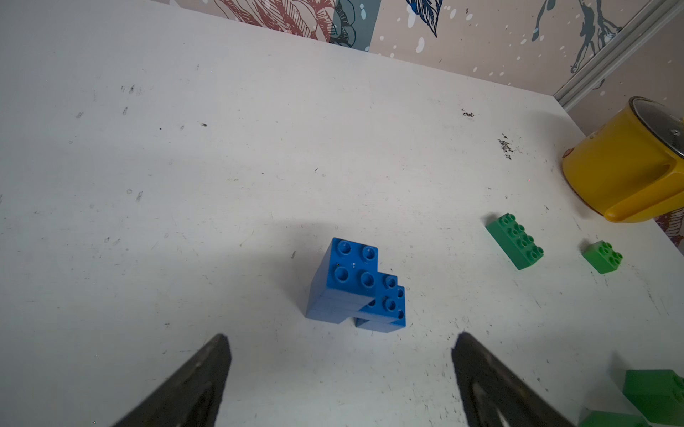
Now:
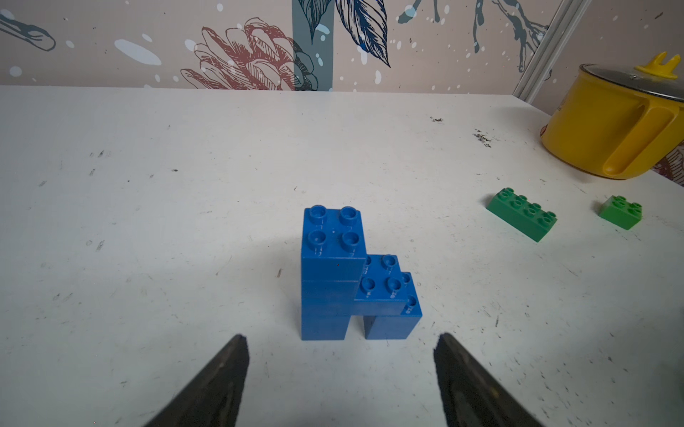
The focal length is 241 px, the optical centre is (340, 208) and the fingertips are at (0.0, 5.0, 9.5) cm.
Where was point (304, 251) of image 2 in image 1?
[330, 283]
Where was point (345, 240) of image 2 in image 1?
[362, 280]
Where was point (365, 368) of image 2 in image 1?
[351, 349]
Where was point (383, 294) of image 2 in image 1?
[380, 311]
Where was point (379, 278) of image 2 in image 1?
[379, 296]
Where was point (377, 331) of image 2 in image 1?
[367, 325]
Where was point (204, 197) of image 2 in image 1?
[231, 162]
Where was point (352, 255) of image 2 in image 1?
[366, 293]
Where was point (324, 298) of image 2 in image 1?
[334, 305]
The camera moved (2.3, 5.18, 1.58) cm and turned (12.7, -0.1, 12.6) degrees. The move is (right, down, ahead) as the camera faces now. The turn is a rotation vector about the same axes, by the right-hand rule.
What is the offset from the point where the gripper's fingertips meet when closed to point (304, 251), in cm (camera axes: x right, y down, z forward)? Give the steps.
In image 1: (330, 283)
Lens distortion: small
Without the rotation = (330, 283) rotated by (-12.7, 0.1, -12.6) degrees = (354, 347)
Parallax in y = 347 − 251 = 96 px
Pixels from centre = 347 − 208 = 139 px
Depth = (focal length × move down − pixels from centre × move ahead) / parallax = (241 × 5.18 − 139 × 1.58) / 96 = (1248.38 − 219.62) / 96 = 1028.76 / 96 = 10.7 cm
Right of the camera = (x − centre x) × depth / focal length = (304 − 340) × 10.7 / 241 = -1.6 cm
Down from the camera = (y − centre y) × depth / focal length = (251 − 208) × 10.7 / 241 = 1.9 cm
From the fingertips = (right, down, depth) − fingertips = (-1.6, 1.9, 10.7) − (0.0, 5.0, 9.5) = (-1.6, -3.1, 1.2) cm
Would the fingertips close on that exact spot? no
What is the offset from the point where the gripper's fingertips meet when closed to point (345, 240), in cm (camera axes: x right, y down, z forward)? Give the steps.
In image 1: (362, 280)
Lens distortion: small
Without the rotation = (362, 280) rotated by (-12.7, 0.1, -12.6) degrees = (387, 335)
Parallax in y = 335 − 240 = 95 px
Pixels from centre = 335 − 208 = 127 px
Depth = (focal length × move down − pixels from centre × move ahead) / parallax = (241 × 5.18 − 127 × 1.58) / 95 = (1248.38 − 200.66) / 95 = 1047.72 / 95 = 11.0 cm
Right of the camera = (x − centre x) × depth / focal length = (345 − 340) × 11.0 / 241 = 0.2 cm
Down from the camera = (y − centre y) × depth / focal length = (240 − 208) × 11.0 / 241 = 1.5 cm
From the fingertips = (right, down, depth) − fingertips = (0.2, 1.5, 11.0) − (0.0, 5.0, 9.5) = (0.2, -3.5, 1.5) cm
Would the fingertips close on that exact spot? no
